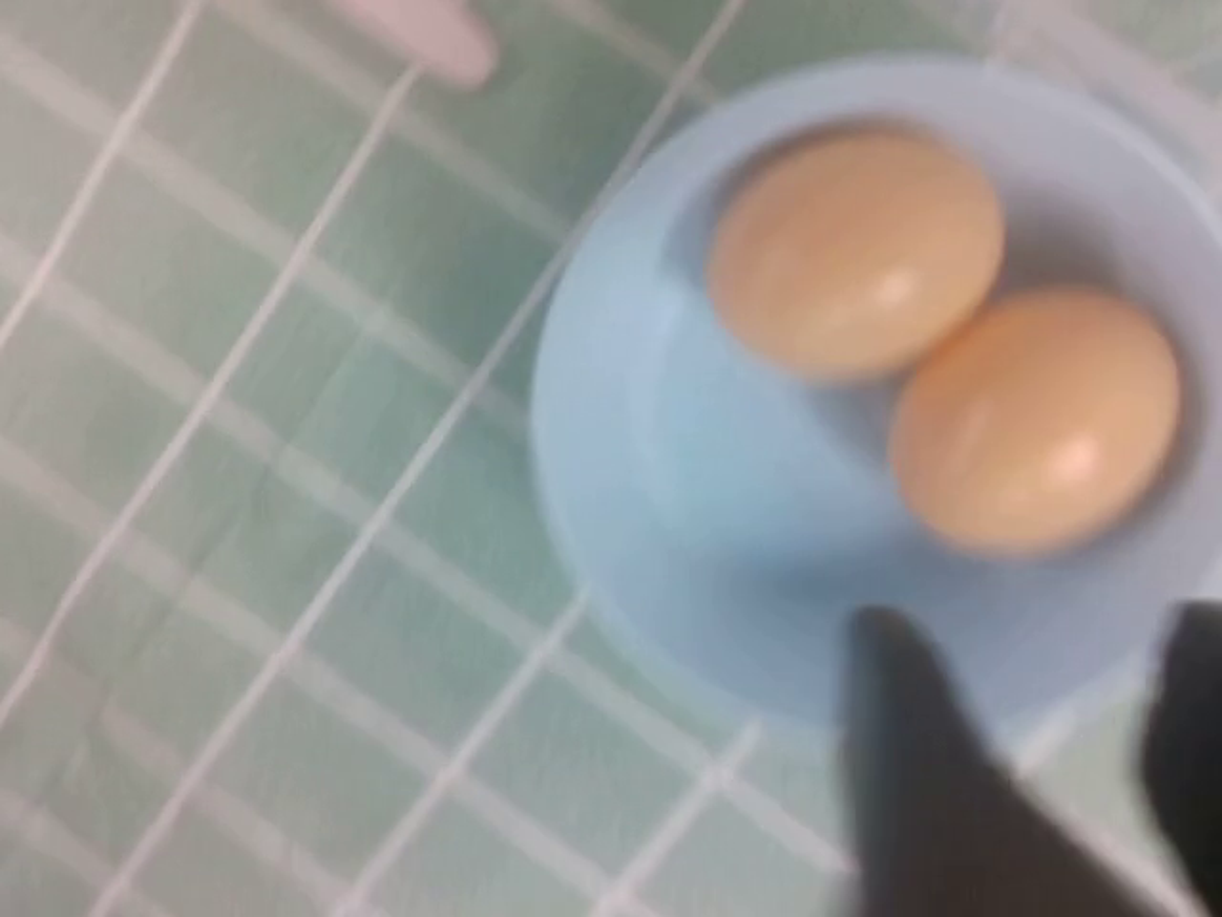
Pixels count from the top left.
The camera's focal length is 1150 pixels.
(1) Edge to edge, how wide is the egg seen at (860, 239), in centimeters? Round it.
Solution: 5 cm.
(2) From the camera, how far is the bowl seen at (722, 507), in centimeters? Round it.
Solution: 24 cm.
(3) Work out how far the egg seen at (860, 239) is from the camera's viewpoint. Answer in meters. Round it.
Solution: 0.19 m.
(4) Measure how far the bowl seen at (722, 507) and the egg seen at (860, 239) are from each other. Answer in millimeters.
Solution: 69 mm.
